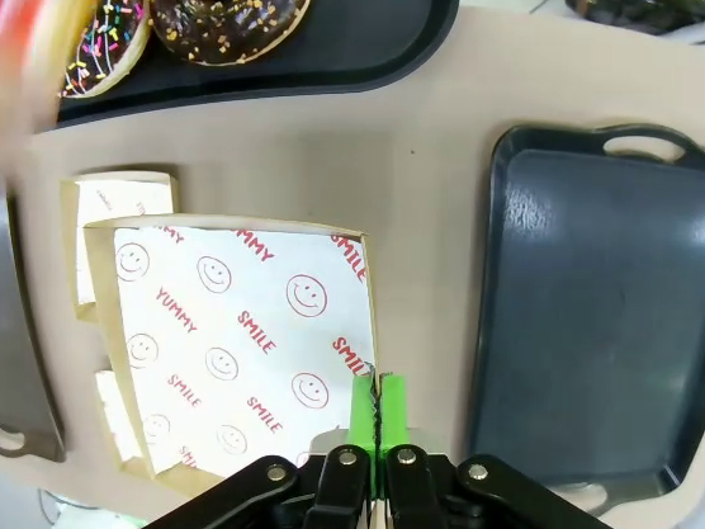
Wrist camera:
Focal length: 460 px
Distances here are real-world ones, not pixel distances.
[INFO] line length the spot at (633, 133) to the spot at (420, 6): 20 centimetres
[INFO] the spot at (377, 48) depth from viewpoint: 35 centimetres
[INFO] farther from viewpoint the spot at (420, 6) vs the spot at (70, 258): the spot at (70, 258)
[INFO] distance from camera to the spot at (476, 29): 34 centimetres
